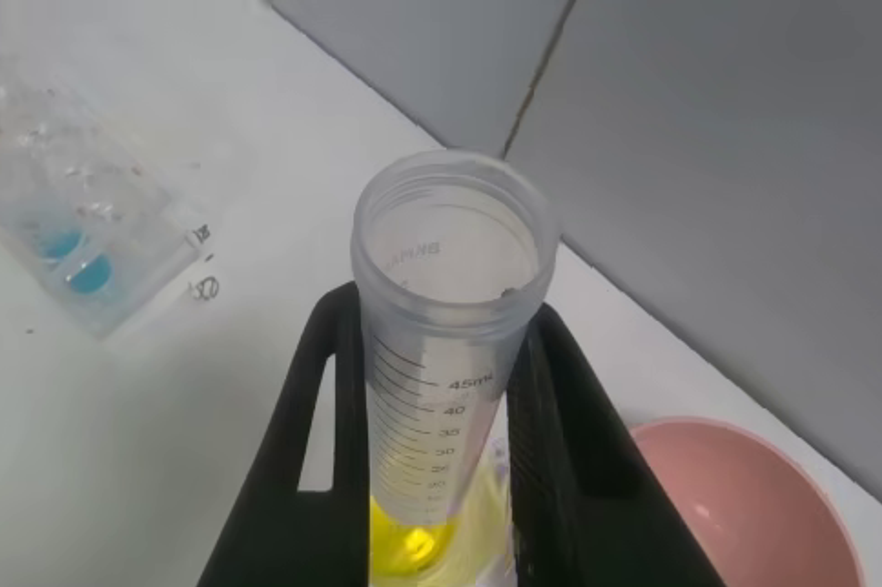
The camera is 35.8 cm above the table.
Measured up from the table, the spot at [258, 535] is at 27.8 cm.
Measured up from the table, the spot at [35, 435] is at 0.0 cm.
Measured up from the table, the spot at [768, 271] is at 9.6 cm.
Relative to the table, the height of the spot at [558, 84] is 11.2 cm.
